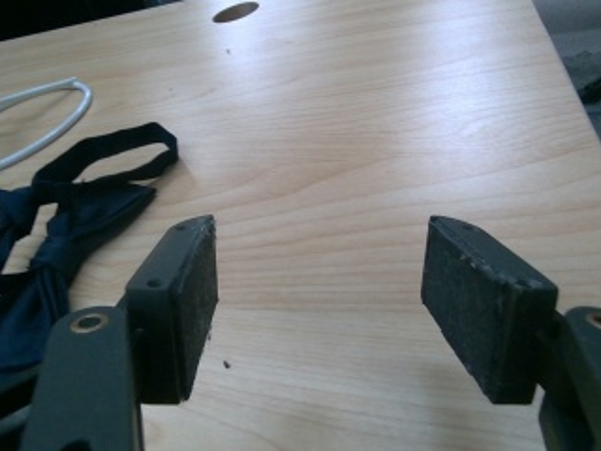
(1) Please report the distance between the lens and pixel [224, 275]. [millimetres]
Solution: 174 millimetres.
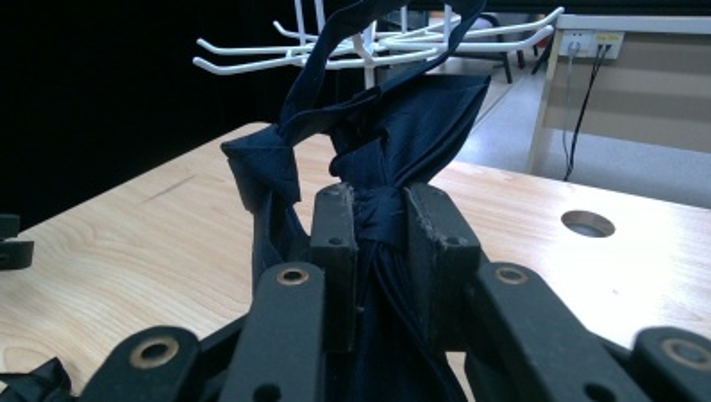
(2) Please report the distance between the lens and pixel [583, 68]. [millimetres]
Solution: 1302 millimetres.
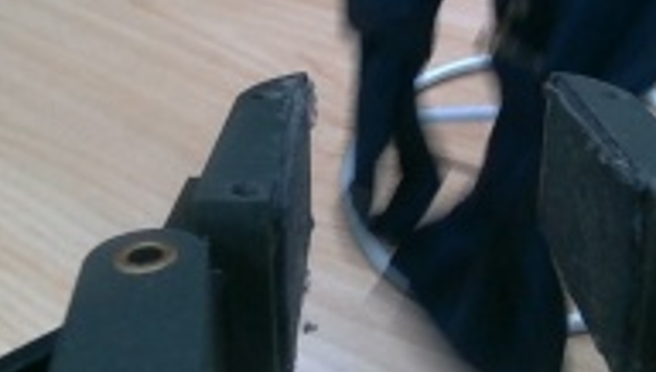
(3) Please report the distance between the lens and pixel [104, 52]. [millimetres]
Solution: 369 millimetres.
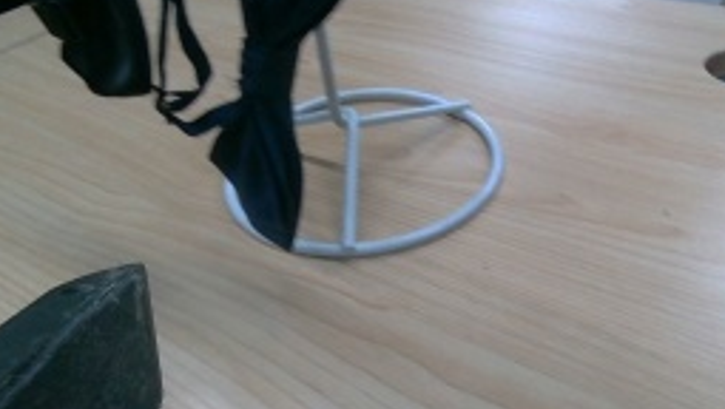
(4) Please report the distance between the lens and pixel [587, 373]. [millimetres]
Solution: 203 millimetres.
